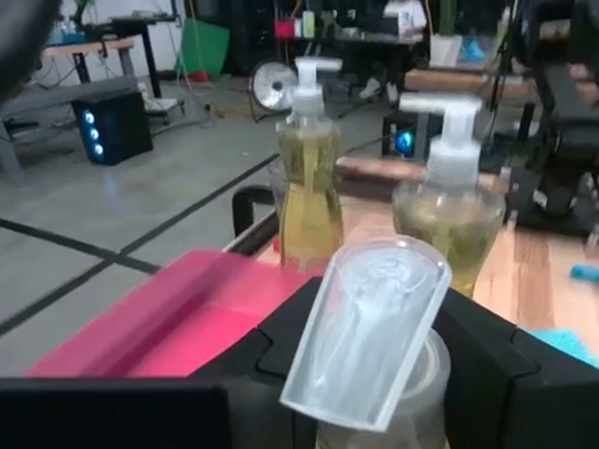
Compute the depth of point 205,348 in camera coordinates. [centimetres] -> It's 39.0 cm away.
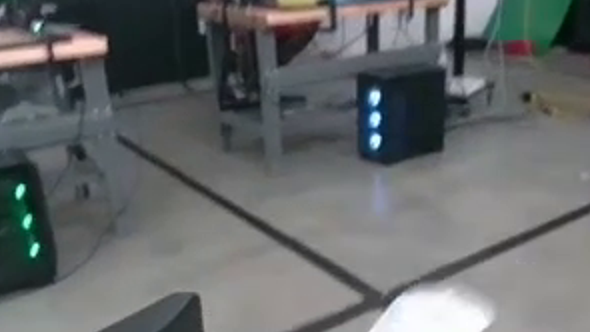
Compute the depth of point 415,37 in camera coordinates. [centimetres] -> It's 419.6 cm away.
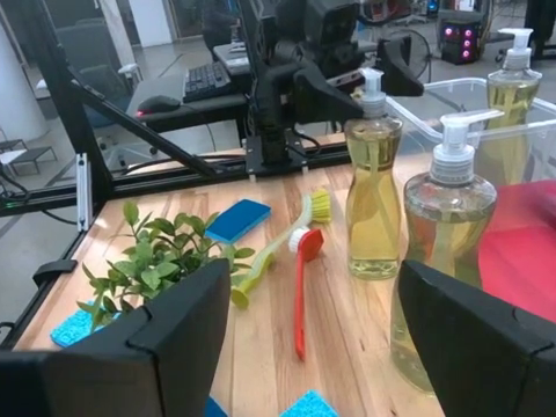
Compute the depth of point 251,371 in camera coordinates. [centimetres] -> It's 39.4 cm away.
